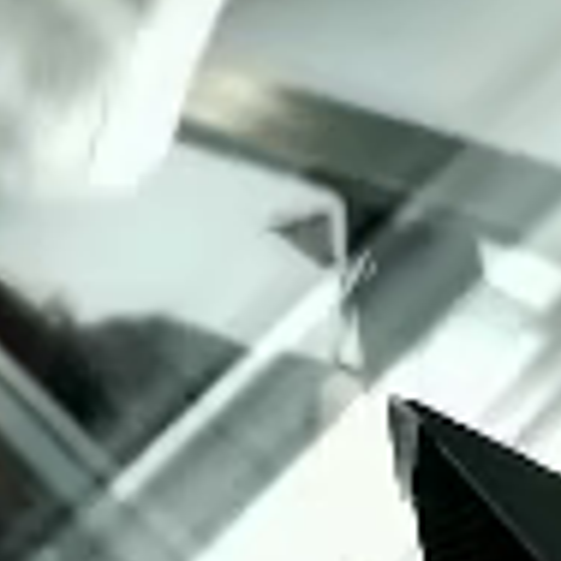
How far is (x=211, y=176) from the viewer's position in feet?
0.986

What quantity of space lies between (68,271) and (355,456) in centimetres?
12.5

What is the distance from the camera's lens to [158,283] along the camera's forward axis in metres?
0.308

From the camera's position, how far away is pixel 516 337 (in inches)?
16.78

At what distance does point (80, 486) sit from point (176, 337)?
0.040 m

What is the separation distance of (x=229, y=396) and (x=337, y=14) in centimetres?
9.7

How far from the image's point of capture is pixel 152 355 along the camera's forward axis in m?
0.320

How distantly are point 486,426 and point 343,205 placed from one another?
0.458 ft

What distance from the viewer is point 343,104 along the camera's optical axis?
317 mm

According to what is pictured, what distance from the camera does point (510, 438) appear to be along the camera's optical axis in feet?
1.488

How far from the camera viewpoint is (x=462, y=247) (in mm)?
373

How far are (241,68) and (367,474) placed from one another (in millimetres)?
150

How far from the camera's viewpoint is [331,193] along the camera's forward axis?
33.4 cm

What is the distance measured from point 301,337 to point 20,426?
0.272ft

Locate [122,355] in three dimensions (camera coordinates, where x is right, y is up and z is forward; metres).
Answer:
(-0.034, -0.016, 0.312)

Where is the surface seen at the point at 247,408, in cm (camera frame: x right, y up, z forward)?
(-0.8, -3.1, 34.7)

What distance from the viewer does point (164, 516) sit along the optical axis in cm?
33.9

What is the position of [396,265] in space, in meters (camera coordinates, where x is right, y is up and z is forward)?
(0.028, 0.004, 0.362)
